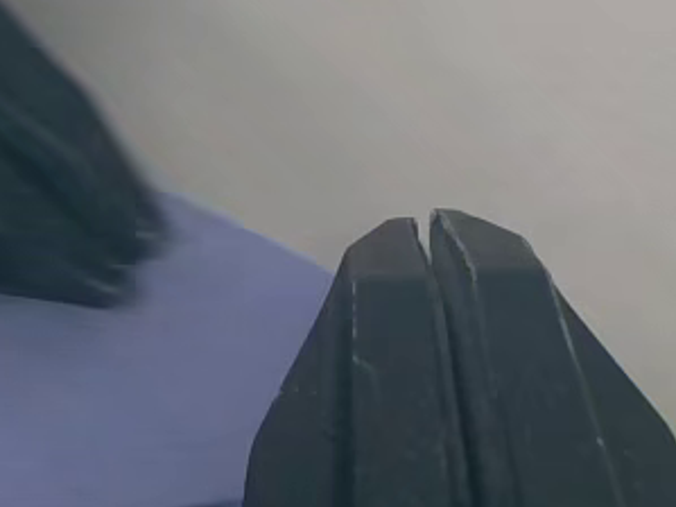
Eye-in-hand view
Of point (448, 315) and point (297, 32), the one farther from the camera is point (297, 32).
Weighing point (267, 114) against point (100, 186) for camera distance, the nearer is point (100, 186).
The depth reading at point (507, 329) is 2.7 inches.
